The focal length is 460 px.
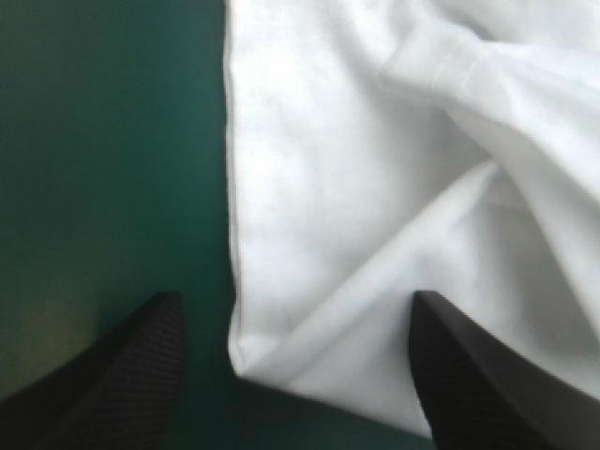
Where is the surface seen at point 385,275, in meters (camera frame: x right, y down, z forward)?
(0.023, 0.019, 0.120)

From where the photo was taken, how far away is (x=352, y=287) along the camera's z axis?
11.9 cm

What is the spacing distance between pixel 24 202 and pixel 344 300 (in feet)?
0.289

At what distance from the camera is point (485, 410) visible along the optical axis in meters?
0.078

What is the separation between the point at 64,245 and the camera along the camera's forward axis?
0.408ft

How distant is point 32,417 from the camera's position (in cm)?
6.6

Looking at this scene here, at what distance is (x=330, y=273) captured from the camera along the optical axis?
4.95 inches

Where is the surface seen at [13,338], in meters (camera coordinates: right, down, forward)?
(-0.074, 0.036, 0.123)

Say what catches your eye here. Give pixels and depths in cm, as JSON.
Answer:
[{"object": "T-shirt", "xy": [375, 187], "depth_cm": 12.9}]

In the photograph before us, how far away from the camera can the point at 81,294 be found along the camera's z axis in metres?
0.124

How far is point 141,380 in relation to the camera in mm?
91

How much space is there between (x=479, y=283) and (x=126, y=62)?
0.372 ft

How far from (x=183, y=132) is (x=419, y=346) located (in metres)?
0.082

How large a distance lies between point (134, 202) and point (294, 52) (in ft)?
0.200

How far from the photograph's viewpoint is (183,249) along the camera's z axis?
0.415 feet
